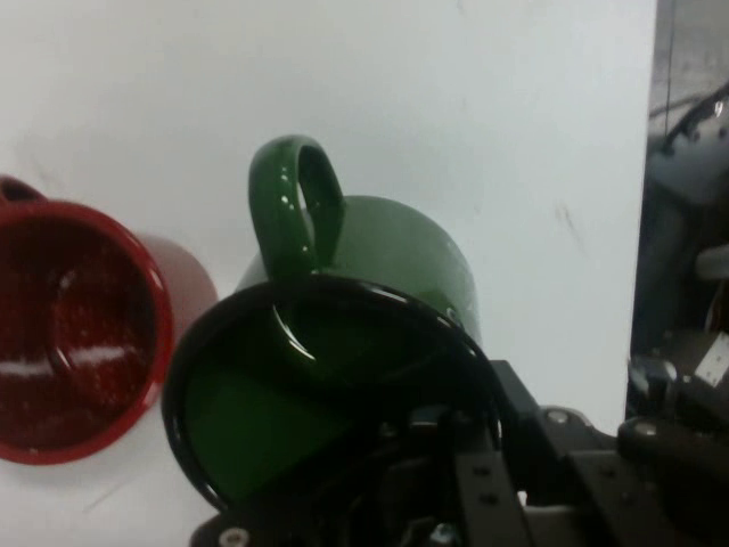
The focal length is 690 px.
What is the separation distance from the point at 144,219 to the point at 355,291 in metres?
0.246

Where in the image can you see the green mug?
(388, 262)

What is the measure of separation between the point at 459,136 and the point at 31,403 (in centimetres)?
24.4

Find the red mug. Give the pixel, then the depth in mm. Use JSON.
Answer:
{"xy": [70, 329], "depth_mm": 358}

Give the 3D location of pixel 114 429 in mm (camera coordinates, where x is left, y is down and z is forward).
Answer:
(97, 61, 270)

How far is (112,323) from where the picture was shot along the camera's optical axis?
1.175 ft

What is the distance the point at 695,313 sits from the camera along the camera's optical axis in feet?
2.244

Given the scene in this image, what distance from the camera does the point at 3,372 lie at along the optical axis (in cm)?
32.6

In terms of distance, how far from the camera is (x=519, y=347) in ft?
1.133

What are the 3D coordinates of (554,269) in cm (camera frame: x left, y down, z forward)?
(-9.5, -0.2, 34.6)

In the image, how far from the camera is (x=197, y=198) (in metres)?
0.359

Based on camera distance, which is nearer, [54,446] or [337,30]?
[54,446]

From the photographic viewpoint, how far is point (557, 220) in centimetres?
34.6

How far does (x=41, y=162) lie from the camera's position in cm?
36.5

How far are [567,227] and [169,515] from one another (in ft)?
0.818

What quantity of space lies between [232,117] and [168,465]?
18.2cm

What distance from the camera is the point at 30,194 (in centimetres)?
35.8

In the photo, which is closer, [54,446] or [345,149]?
[54,446]
